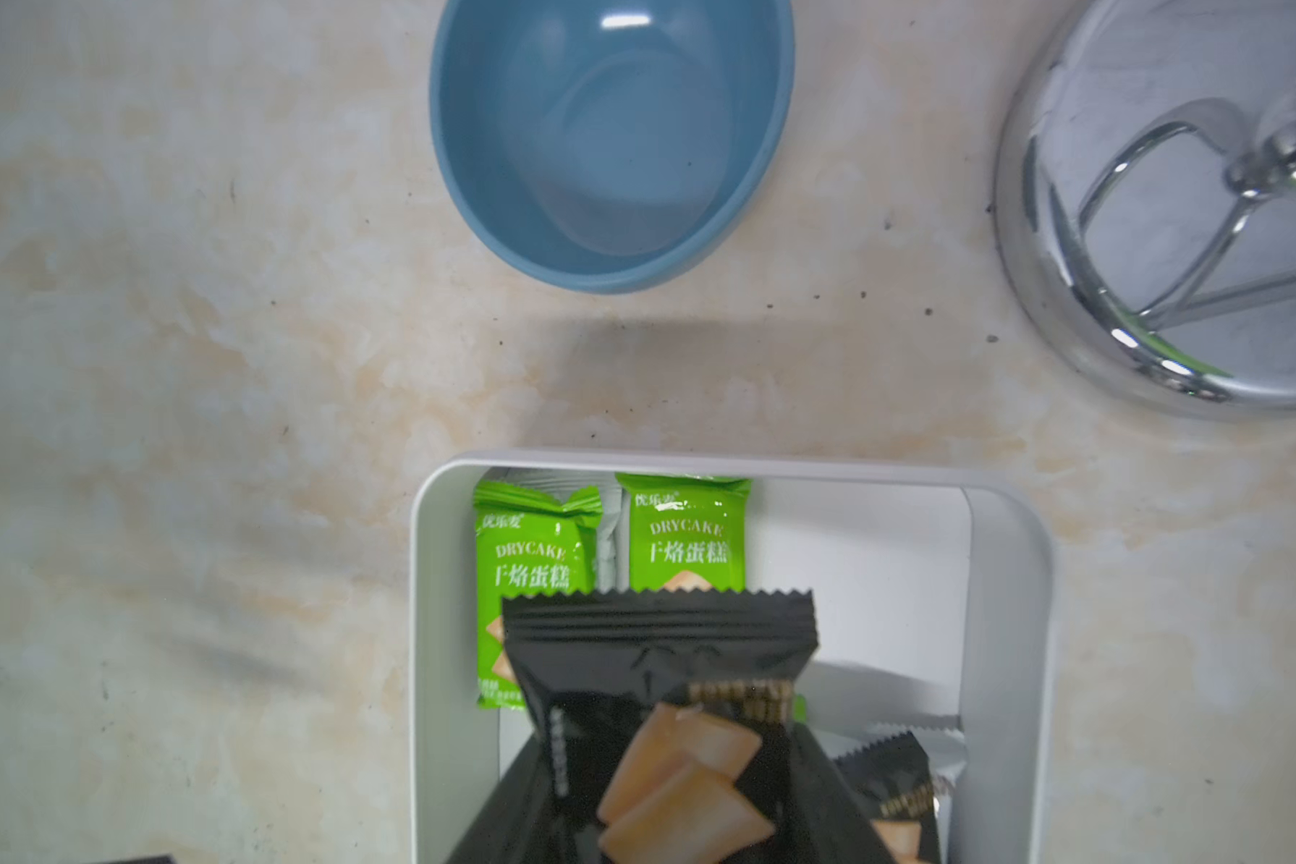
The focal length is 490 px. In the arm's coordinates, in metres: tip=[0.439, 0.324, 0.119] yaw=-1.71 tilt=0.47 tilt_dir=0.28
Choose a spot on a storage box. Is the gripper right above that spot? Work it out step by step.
Storage box: pixel (920, 551)
Spot straight below the gripper: (675, 724)
Error right in the picture ~ 0.071 m
Error up in the picture ~ 0.012 m
Picture right, in the arm's axes = (cos(yaw), sin(yaw)) = (cos(-1.71), sin(-1.71)) = (-0.139, -0.990)
Picture up, in the arm's axes = (-sin(yaw), cos(yaw)) = (0.990, -0.139)
Move = error right * picture right + error up * picture up = 0.071 * (-0.139, -0.990) + 0.012 * (0.990, -0.139) = (0.002, -0.072) m
Target = tip + move = (0.439, 0.324) + (0.002, -0.072) = (0.441, 0.252) m
Distance to move = sqrt(0.002**2 + (-0.072)**2) = 0.072 m
Lined up (within 0.02 m)? 0.072 >= 0.02, so no
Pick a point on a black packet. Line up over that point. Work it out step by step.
Black packet: pixel (886, 775)
Spot straight below the gripper: (675, 724)
Error right in the picture ~ 0.054 m
Error up in the picture ~ -0.049 m
Picture right, in the arm's axes = (cos(yaw), sin(yaw)) = (cos(-1.71), sin(-1.71)) = (-0.139, -0.990)
Picture up, in the arm's axes = (-sin(yaw), cos(yaw)) = (0.990, -0.139)
Move = error right * picture right + error up * picture up = 0.054 * (-0.139, -0.990) + (-0.049) * (0.990, -0.139) = (-0.056, -0.047) m
Target = tip + move = (0.439, 0.324) + (-0.056, -0.047) = (0.383, 0.277) m
Distance to move = sqrt((-0.056)**2 + (-0.047)**2) = 0.073 m
Already lined up (within 0.02 m)? 0.073 >= 0.02, so no
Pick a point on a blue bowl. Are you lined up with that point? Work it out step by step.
Blue bowl: pixel (611, 106)
Spot straight below the gripper: (675, 724)
Error right in the picture ~ -0.045 m
Error up in the picture ~ 0.169 m
Picture right, in the arm's axes = (cos(yaw), sin(yaw)) = (cos(-1.71), sin(-1.71)) = (-0.139, -0.990)
Picture up, in the arm's axes = (-sin(yaw), cos(yaw)) = (0.990, -0.139)
Move = error right * picture right + error up * picture up = -0.045 * (-0.139, -0.990) + 0.169 * (0.990, -0.139) = (0.174, 0.021) m
Target = tip + move = (0.439, 0.324) + (0.174, 0.021) = (0.613, 0.345) m
Distance to move = sqrt(0.174**2 + 0.021**2) = 0.175 m
Lined up (within 0.02 m)? 0.175 >= 0.02, so no
